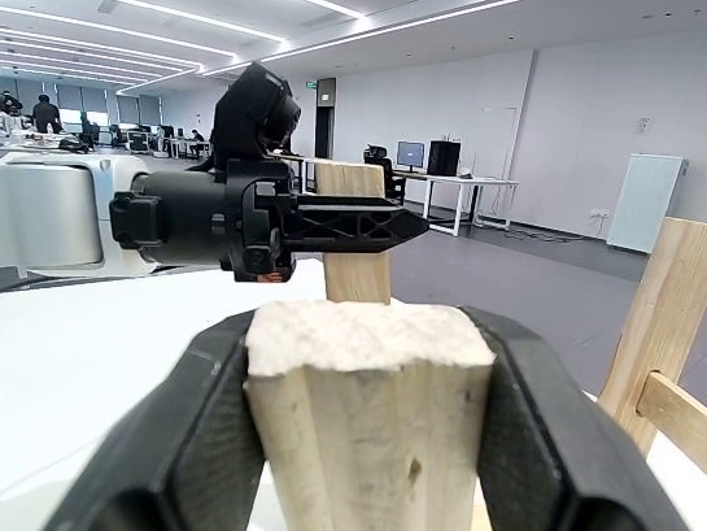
What's the camera's distance to the spot at <362, 256> in m?
0.215 m
Please report the distance between the lens and the spot at <238, 270>. [m]
0.206 m
Judge whether the spot at <291, 236> lies more than 0.3 m away from the camera. Write 1 for yes and 0 for no.
0
Which is further into the scene, the spot at <336, 395> or the spot at <278, 246>?
The spot at <278, 246>
